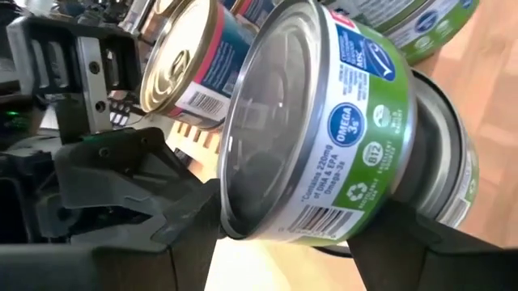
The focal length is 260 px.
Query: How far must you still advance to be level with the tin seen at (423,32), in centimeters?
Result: Roughly 3.6 centimeters ahead of the tips.
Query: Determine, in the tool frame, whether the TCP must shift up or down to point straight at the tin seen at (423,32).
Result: Shift up.
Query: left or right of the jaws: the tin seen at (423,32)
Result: My answer: right.
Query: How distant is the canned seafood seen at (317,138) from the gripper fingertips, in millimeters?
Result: Close to 52 millimeters.
